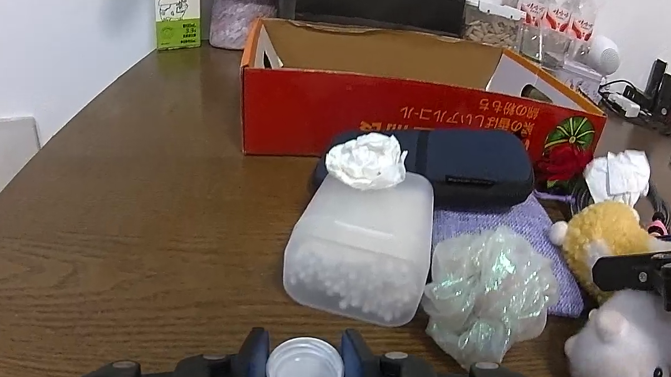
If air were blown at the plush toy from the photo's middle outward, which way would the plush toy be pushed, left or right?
Right.
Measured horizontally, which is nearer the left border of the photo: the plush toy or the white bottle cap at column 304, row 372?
The white bottle cap.
